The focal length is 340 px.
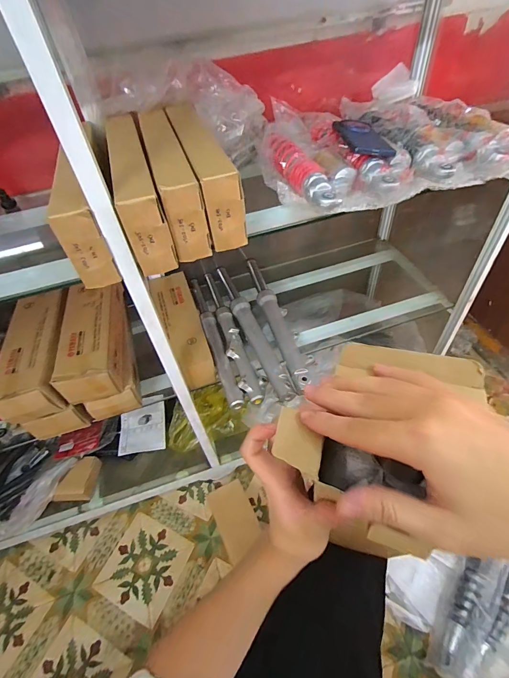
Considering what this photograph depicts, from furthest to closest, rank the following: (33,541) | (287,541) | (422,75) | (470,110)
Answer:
(33,541) → (422,75) → (470,110) → (287,541)

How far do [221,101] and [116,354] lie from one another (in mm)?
535

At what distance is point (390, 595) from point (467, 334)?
36.98 inches

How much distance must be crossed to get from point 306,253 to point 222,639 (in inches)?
37.87

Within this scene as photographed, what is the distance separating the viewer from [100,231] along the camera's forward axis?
440mm

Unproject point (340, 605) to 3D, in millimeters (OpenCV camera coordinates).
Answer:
(131, 408, 521)

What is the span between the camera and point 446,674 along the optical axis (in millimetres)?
730

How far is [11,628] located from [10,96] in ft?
4.18

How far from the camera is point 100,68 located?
0.59m

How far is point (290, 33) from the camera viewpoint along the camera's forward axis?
73.9 centimetres

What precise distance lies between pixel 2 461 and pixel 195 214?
1.00m

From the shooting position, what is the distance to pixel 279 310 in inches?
34.45

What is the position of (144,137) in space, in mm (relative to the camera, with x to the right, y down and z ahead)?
(-185, -337, 571)

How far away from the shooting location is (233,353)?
30.95 inches

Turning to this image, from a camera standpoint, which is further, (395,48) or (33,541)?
(33,541)

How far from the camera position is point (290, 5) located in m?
0.70

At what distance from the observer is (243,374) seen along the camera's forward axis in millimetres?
777

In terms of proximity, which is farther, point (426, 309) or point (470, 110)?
point (426, 309)

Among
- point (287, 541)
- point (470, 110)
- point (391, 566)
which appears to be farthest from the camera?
point (391, 566)

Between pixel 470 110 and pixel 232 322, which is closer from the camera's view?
pixel 470 110

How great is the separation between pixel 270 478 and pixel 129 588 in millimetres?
928

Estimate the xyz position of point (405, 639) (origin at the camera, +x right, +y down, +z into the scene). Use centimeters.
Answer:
(36.0, 71.5, 81.1)

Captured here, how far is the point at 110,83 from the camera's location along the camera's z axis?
23.98 inches
